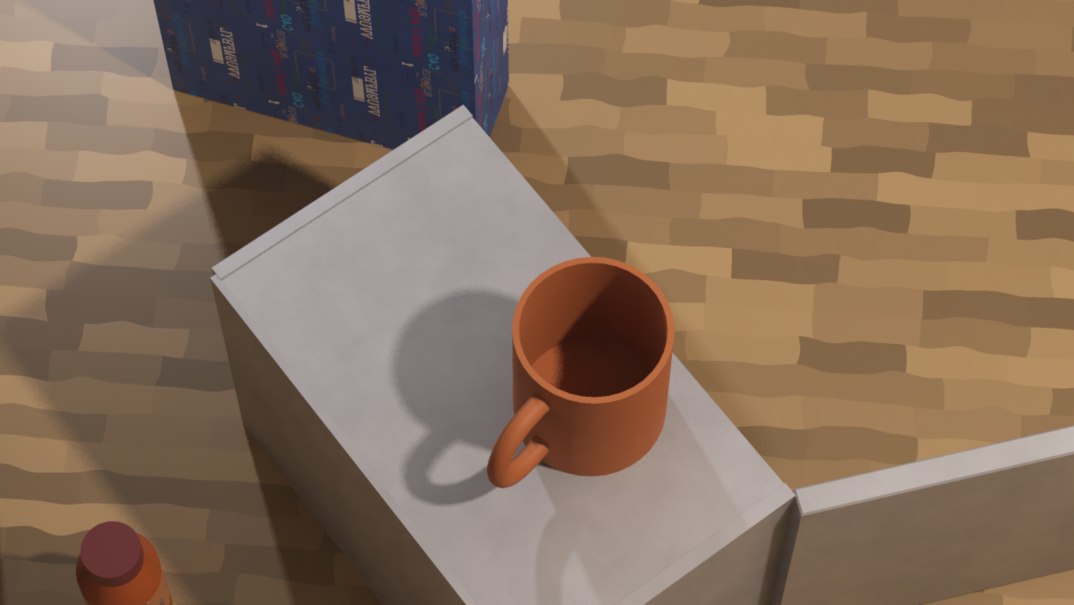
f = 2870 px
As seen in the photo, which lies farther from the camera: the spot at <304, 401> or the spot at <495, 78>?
The spot at <495, 78>
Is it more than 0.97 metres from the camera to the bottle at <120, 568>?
Yes
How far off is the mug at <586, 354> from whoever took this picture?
1.37 metres
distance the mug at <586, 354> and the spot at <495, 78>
0.27 metres
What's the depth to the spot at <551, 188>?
1.61 metres
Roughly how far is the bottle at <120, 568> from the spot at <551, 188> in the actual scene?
0.35 metres
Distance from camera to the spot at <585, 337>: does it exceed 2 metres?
No
